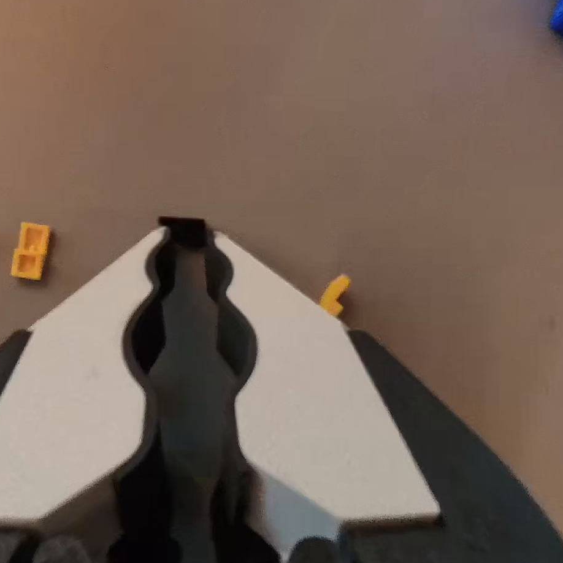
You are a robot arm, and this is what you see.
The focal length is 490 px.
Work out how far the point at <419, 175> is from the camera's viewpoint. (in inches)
7.2
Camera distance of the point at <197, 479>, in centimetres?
13.4
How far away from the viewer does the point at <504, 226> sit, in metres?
0.185
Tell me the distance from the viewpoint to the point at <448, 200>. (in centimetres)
18.2
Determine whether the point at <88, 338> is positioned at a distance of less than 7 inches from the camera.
yes
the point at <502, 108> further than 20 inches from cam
no
